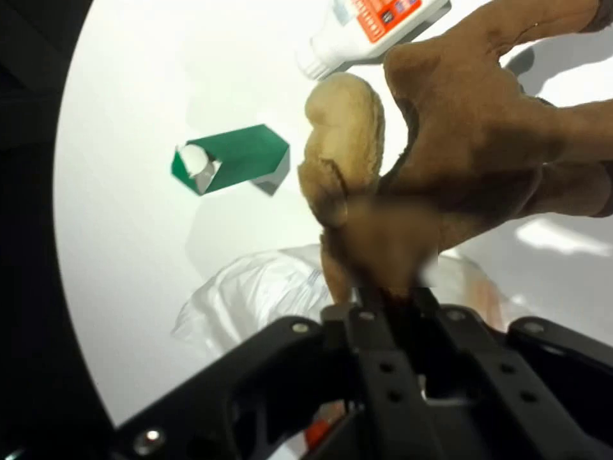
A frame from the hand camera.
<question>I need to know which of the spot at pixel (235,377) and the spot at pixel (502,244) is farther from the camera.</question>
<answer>spot at pixel (502,244)</answer>
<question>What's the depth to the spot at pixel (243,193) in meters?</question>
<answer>0.487</answer>
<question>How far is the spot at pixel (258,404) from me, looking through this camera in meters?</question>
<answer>0.101</answer>
